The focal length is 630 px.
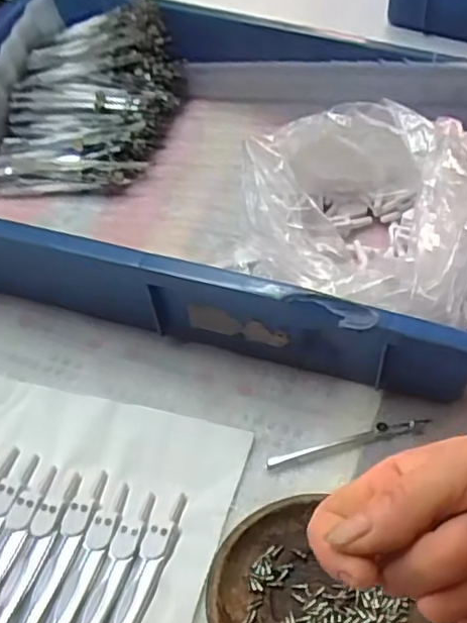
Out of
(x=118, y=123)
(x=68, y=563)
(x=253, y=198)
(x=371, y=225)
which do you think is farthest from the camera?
(x=118, y=123)

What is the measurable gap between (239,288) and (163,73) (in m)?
0.296

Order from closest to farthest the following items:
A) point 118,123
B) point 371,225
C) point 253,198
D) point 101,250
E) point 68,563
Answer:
point 68,563 → point 101,250 → point 253,198 → point 371,225 → point 118,123

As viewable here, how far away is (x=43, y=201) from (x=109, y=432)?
0.229 m

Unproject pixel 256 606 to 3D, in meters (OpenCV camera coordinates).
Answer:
(0.011, 0.152, 0.300)

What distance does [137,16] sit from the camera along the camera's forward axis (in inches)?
22.90

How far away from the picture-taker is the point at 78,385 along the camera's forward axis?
420 mm

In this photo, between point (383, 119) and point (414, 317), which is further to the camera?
point (383, 119)

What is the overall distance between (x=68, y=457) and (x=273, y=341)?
0.470 ft

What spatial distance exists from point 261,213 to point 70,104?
23.2 cm

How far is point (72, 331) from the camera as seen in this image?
456 mm

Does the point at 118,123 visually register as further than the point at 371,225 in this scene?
Yes

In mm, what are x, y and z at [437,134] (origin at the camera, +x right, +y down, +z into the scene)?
(139, -114, 438)

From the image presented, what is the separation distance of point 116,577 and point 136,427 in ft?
0.307

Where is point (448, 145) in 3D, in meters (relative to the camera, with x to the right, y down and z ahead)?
(0.145, -0.105, 0.430)

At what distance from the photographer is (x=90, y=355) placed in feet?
1.437

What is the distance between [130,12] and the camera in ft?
1.892

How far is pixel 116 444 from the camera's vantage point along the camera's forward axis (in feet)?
1.255

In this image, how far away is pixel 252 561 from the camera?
1.037 ft

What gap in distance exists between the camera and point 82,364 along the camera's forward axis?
43.4 centimetres

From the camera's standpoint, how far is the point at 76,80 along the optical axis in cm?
59.2

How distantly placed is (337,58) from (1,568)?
1.475 feet

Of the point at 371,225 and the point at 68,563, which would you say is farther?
the point at 371,225
